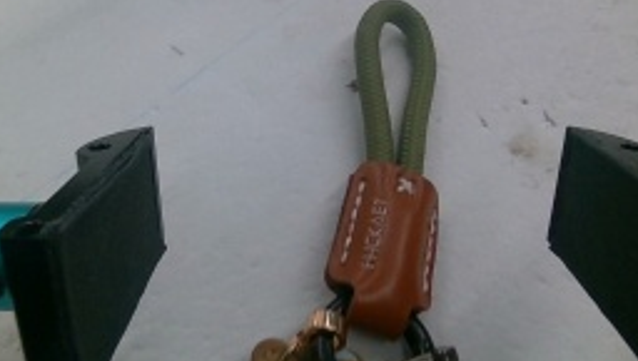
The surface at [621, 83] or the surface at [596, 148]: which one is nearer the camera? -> the surface at [596, 148]
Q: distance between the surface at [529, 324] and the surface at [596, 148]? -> approx. 0.054 meters
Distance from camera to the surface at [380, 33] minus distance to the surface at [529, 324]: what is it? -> approx. 0.045 meters
